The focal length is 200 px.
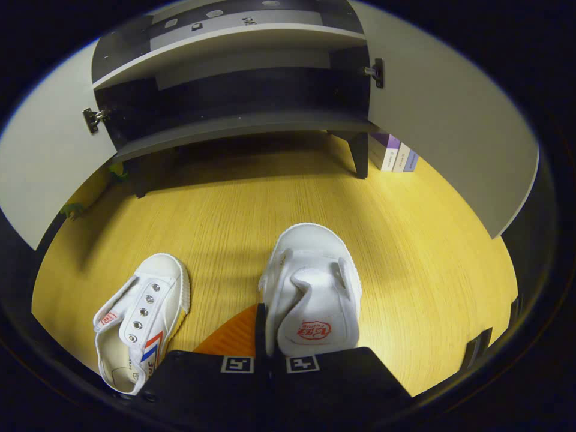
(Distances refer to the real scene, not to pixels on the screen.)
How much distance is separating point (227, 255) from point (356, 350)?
0.20 meters

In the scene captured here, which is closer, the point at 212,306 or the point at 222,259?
the point at 212,306

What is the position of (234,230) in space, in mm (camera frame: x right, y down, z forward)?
(-76, 23, 265)

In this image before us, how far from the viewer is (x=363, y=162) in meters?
0.32

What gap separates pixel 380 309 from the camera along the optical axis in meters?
0.18

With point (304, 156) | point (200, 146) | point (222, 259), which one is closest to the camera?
point (222, 259)

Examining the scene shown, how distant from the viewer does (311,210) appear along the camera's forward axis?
28.9 centimetres

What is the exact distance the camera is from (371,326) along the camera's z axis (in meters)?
0.16

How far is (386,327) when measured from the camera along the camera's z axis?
158 millimetres

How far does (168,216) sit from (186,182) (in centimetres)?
10.7

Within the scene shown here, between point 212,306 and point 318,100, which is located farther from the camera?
point 318,100

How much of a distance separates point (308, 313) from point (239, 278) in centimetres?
12.9

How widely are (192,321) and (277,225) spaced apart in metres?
0.18

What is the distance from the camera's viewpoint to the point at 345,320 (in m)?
0.10

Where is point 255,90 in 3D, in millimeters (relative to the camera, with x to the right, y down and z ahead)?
(-76, -390, 409)

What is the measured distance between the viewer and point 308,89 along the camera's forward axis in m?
0.42

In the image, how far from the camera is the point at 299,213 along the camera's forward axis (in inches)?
11.22

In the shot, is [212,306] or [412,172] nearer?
[212,306]

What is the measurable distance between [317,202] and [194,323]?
26.0 centimetres

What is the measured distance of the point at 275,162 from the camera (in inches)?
15.40

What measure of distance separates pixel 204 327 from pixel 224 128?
11.91 inches

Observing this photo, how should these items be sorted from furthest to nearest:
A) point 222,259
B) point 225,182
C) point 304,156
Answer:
1. point 304,156
2. point 225,182
3. point 222,259

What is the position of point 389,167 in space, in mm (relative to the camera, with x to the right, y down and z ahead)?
(225, -119, 364)
